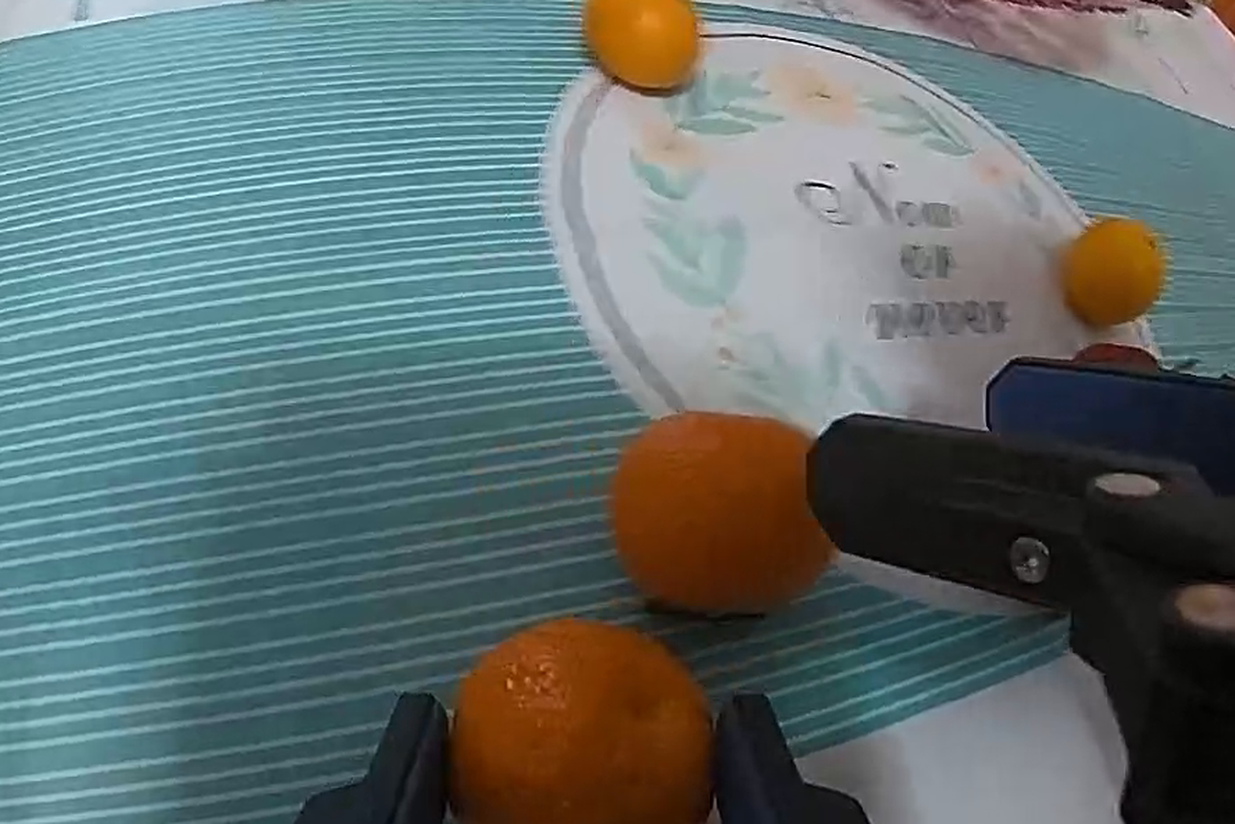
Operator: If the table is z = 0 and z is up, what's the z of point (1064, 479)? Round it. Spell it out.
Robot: eight centimetres
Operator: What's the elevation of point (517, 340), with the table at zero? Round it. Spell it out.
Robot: zero centimetres
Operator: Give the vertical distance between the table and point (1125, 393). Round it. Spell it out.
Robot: six centimetres
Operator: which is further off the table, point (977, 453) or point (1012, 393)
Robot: point (977, 453)
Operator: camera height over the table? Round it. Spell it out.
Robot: fourteen centimetres
